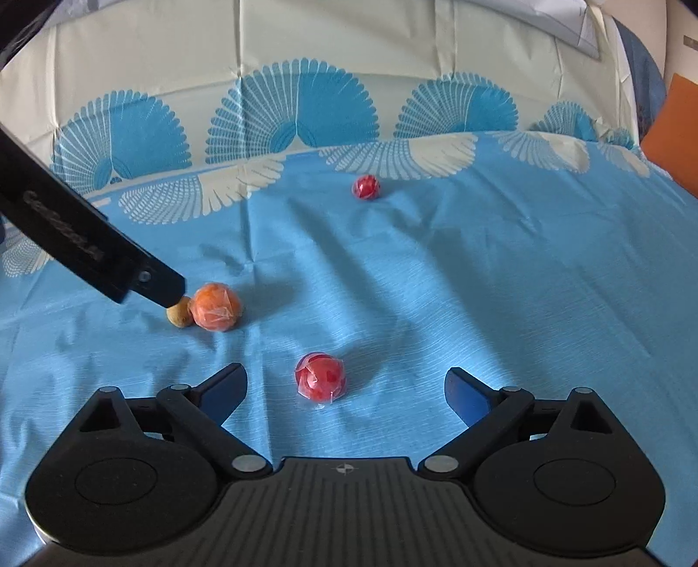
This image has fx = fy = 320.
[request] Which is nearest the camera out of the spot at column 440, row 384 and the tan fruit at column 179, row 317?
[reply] the spot at column 440, row 384
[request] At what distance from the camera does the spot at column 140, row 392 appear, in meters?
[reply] 0.191 m
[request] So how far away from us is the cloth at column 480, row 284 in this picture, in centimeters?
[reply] 26.1 cm
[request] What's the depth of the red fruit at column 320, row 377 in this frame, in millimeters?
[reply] 183 mm
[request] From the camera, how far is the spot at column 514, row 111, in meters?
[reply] 0.491 m
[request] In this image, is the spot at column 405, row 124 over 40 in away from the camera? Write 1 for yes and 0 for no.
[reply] 0
